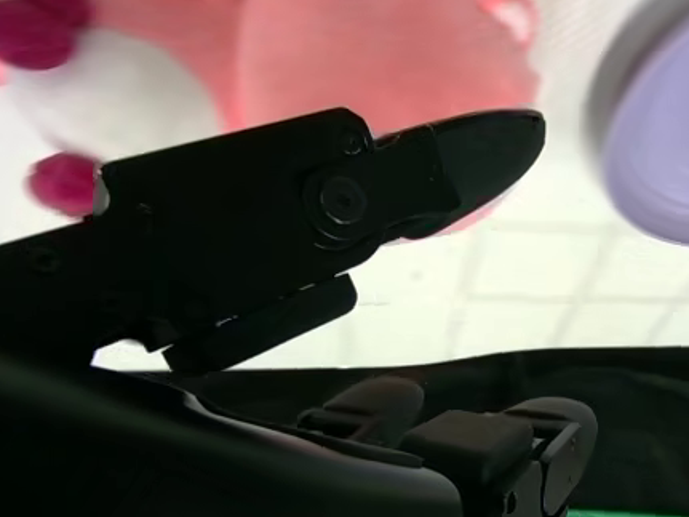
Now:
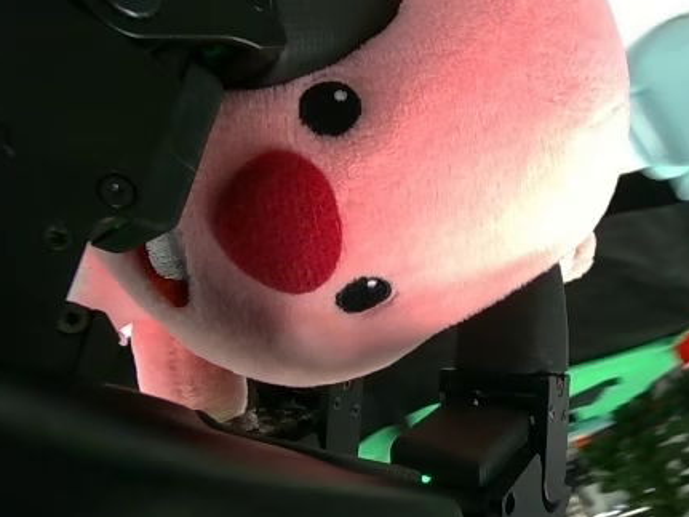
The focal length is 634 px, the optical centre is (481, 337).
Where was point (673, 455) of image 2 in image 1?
out of view
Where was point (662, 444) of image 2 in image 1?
out of view
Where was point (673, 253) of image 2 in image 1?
out of view
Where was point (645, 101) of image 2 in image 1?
out of view
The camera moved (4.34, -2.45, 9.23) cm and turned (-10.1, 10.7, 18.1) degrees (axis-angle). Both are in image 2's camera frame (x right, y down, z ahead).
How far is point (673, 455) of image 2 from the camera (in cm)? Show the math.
In image 1: out of view, so can't triangulate
Depth by eye ~ 428.8 cm
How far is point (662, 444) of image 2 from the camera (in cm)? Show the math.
In image 1: out of view, so can't triangulate
Depth by eye ~ 430.0 cm
